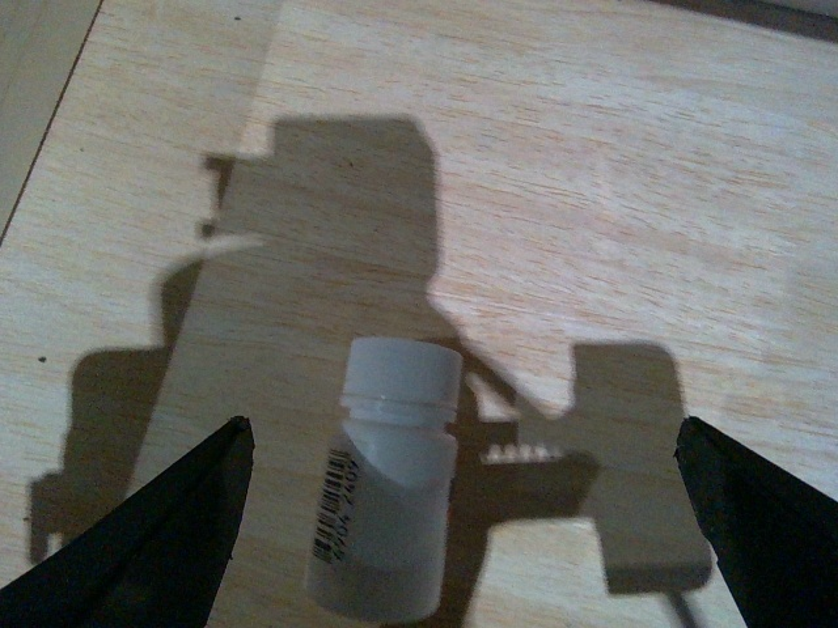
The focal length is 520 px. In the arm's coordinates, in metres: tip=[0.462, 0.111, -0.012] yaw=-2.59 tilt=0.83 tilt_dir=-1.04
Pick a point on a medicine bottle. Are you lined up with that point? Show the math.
Medicine bottle: at (384, 499)
Going straight down, the gripper lands at: (460, 437)
Gap right in the picture: about -0.015 m
Gap up in the picture: about -0.012 m
Picture right, in the arm's axes = (cos(yaw), sin(yaw)) = (cos(-2.59), sin(-2.59)) = (-0.852, -0.524)
Picture up, in the arm's axes = (-sin(yaw), cos(yaw)) = (0.524, -0.852)
Move = gap right * picture right + gap up * picture up = -0.015 * (-0.852, -0.524) + (-0.012) * (0.524, -0.852) = (0.006, 0.018) m
Goal = tip + move = (0.462, 0.111) + (0.006, 0.018) = (0.468, 0.129) m
Length of the move = sqrt(0.006^2 + 0.018^2) = 0.019 m
Lined up (within 0.02 m)? 0.019 < 0.02, so yes
